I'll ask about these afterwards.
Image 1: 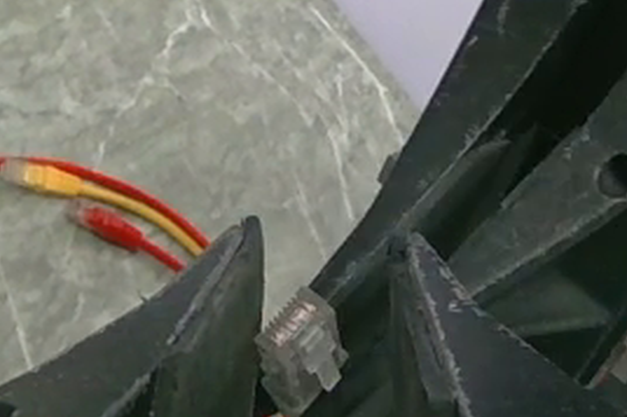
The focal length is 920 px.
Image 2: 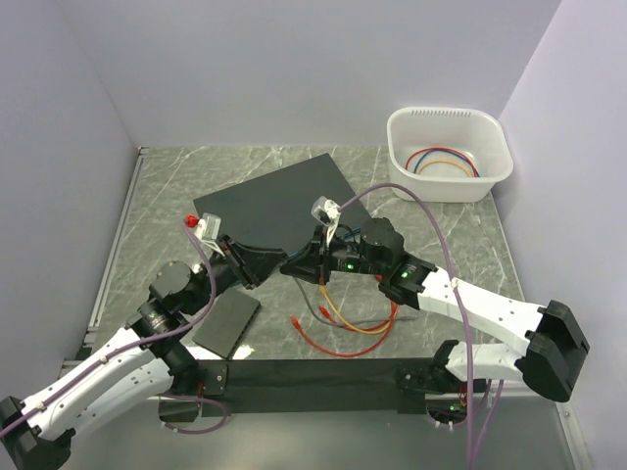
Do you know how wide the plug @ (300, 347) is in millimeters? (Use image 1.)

Around 15 millimetres.

